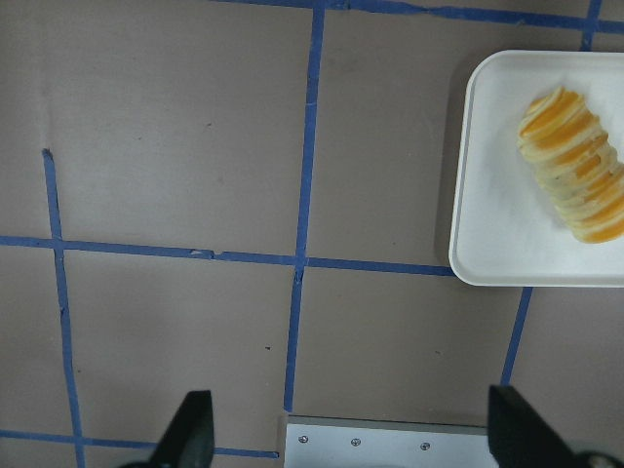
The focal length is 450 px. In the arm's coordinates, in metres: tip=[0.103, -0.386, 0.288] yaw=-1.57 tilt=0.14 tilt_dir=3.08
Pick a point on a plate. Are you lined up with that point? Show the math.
Plate: pixel (510, 238)
Where the gripper would land: (328, 218)
Gap right in the picture ≈ 0.180 m
Gap up in the picture ≈ -0.024 m
Picture right, in the arm's axes = (cos(yaw), sin(yaw)) = (cos(-1.57), sin(-1.57)) = (0.001, -1.000)
Picture up, in the arm's axes = (-sin(yaw), cos(yaw)) = (1.000, 0.001)
Move = gap right × picture right + gap up × picture up = 0.180 × (0.001, -1.000) + (-0.024) × (1.000, 0.001) = (-0.024, -0.180) m
Goal = tip + move = (0.103, -0.386) + (-0.024, -0.180) = (0.079, -0.566) m
Distance to move = √((-0.024)² + (-0.180)²) = 0.182 m
Lined up (within 0.02 m)? 0.182 ≥ 0.02, so no
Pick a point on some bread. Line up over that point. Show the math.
Bread: pixel (566, 148)
Where the gripper would land: (328, 218)
Gap right in the picture ≈ 0.203 m
Gap up in the picture ≈ 0.066 m
Picture right, in the arm's axes = (cos(yaw), sin(yaw)) = (cos(-1.57), sin(-1.57)) = (0.001, -1.000)
Picture up, in the arm's axes = (-sin(yaw), cos(yaw)) = (1.000, 0.001)
Move = gap right × picture right + gap up × picture up = 0.203 × (0.001, -1.000) + 0.066 × (1.000, 0.001) = (0.066, -0.203) m
Goal = tip + move = (0.103, -0.386) + (0.066, -0.203) = (0.169, -0.589) m
Distance to move = √(0.066² + (-0.203)²) = 0.213 m
Lined up before the move (within 0.02 m)? 0.213 ≥ 0.02, so no
